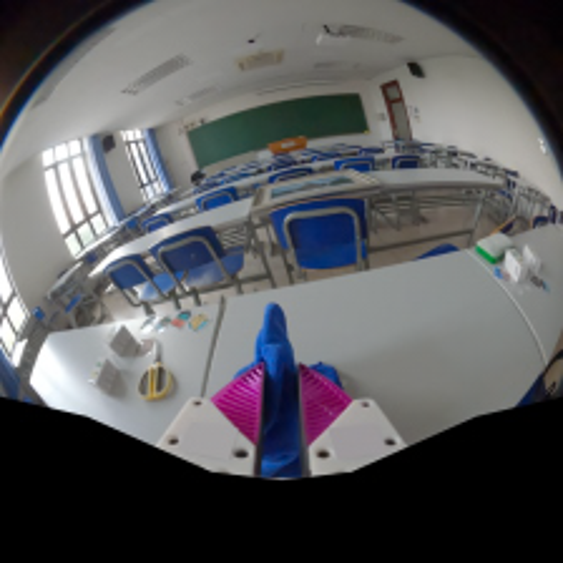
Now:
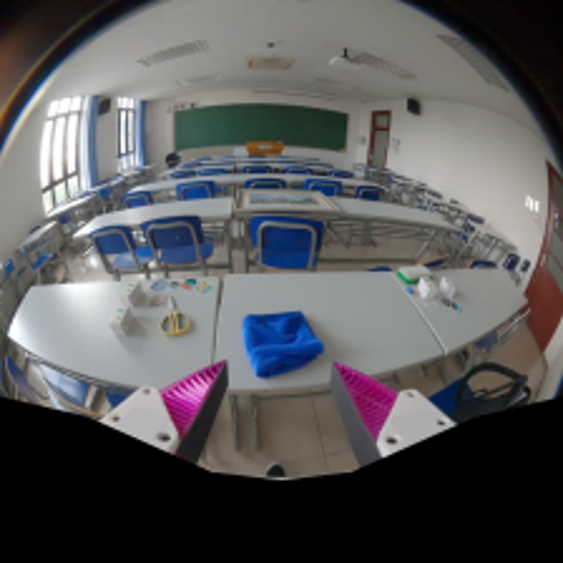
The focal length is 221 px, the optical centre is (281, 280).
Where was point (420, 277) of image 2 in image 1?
[506, 251]
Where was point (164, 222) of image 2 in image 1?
[174, 241]
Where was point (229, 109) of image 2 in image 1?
[240, 116]
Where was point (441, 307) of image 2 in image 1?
[534, 291]
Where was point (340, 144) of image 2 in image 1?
[362, 126]
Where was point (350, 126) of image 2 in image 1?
[365, 106]
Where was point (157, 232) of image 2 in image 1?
[169, 254]
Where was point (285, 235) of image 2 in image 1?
[318, 225]
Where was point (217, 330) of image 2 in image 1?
[206, 393]
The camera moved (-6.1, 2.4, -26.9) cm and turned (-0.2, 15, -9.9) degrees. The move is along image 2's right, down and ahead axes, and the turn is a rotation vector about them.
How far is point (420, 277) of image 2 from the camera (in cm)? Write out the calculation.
In image 1: (506, 251)
Lens distortion: too large to triangulate
Depth ~ 69.5 cm
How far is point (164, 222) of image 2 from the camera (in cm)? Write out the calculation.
In image 1: (174, 241)
Lens distortion: too large to triangulate
Depth ~ 105.9 cm
